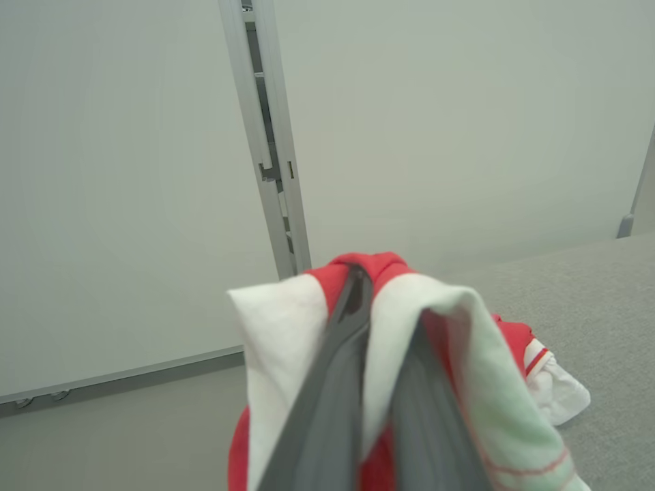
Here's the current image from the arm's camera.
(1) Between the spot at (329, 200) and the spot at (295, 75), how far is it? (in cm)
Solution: About 24.7 cm, straight-line.
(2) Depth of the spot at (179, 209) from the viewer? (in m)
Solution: It's about 0.681 m away.
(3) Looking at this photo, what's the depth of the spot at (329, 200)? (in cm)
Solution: 71.8 cm or so.
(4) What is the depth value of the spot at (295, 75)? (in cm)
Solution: The camera is 61.2 cm from the spot at (295, 75).
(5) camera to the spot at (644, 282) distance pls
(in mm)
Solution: 389 mm or so.
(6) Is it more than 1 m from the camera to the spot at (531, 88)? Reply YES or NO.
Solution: NO
